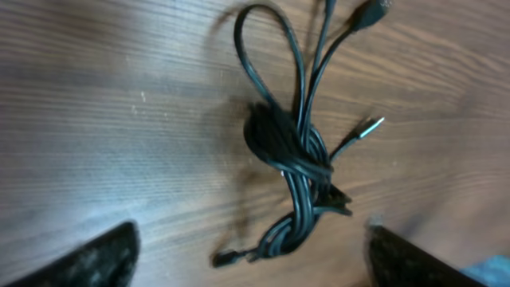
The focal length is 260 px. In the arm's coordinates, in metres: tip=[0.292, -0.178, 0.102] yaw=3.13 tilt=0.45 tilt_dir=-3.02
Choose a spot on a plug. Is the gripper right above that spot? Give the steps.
Plug: pixel (370, 11)
Where the gripper would land: (188, 136)
Error right in the picture ≈ 0.148 m
Error up in the picture ≈ 0.087 m
Picture right, in the arm's axes = (cos(yaw), sin(yaw)) = (cos(3.13), sin(3.13)) = (-1.000, 0.012)
Picture up, in the arm's axes = (-sin(yaw), cos(yaw)) = (-0.012, -1.000)
Move = error right × picture right + error up × picture up = 0.148 × (-1.000, 0.012) + 0.087 × (-0.012, -1.000) = (-0.149, -0.085) m
Goal = tip + move = (0.292, -0.178) + (-0.149, -0.085) = (0.143, -0.263) m
Length of the move = √((-0.149)² + (-0.085)²) = 0.172 m
Lined up (within 0.02 m)? 0.172 ≥ 0.02, so no
